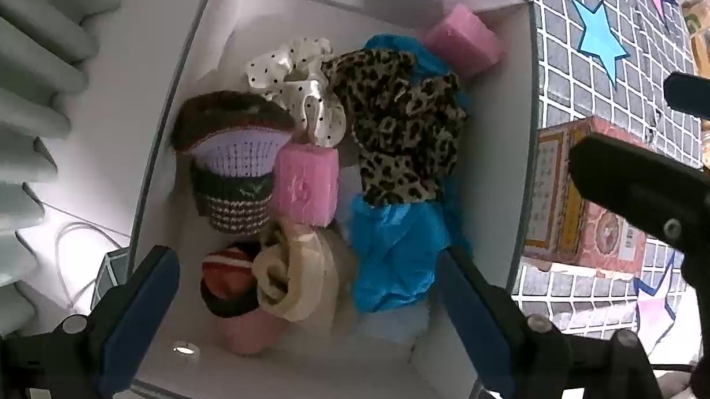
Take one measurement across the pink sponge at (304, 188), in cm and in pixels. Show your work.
True size ~ 4.7 cm
Edge pixels: (301, 222), (309, 144)
Size in the image = sqrt((309 - 301)**2 + (222 - 144)**2) = 78 px
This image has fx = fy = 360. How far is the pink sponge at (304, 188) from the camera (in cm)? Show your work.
Distance from the camera = focal length * true size / size in the image = 360 * 4.7 / 78 = 21.7 cm
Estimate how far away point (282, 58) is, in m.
0.231
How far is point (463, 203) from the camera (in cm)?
24.7
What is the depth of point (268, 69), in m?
0.228
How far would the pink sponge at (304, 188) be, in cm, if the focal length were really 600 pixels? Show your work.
Distance from the camera = focal length * true size / size in the image = 600 * 4.7 / 78 = 36.2 cm
